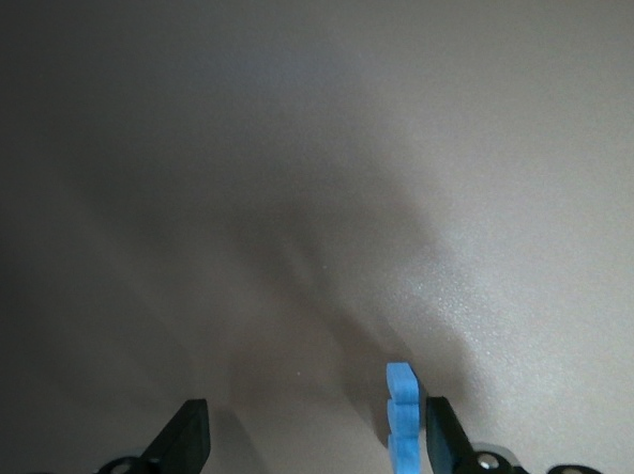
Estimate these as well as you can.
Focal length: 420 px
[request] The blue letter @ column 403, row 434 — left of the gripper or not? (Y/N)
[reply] N
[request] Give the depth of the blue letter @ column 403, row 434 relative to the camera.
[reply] 133 millimetres
